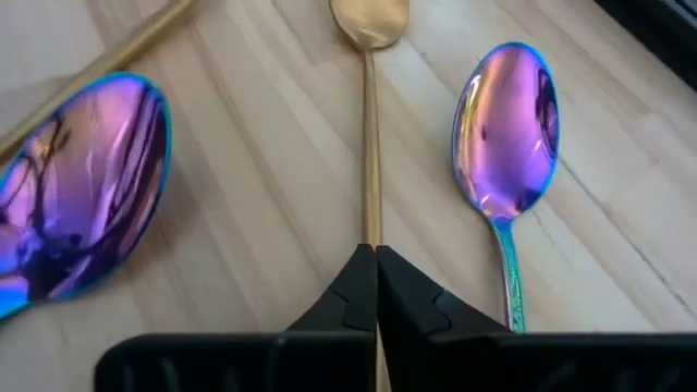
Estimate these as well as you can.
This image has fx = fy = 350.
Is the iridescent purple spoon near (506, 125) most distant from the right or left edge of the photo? left
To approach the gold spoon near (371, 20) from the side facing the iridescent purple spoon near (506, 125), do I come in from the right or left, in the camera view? right
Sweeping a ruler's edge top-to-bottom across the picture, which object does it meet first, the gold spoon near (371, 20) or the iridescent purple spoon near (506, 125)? the gold spoon
